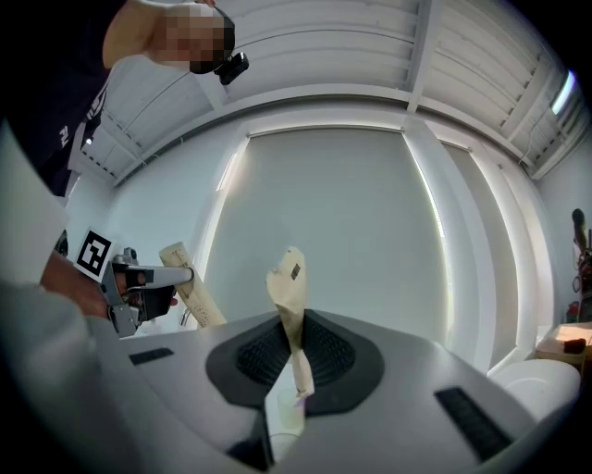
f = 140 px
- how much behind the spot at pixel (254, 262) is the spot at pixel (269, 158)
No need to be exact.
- 282 millimetres
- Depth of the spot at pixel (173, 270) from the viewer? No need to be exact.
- 175 millimetres
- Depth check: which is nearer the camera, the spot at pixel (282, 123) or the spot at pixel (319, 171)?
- The spot at pixel (319, 171)
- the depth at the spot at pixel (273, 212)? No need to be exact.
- 891 millimetres
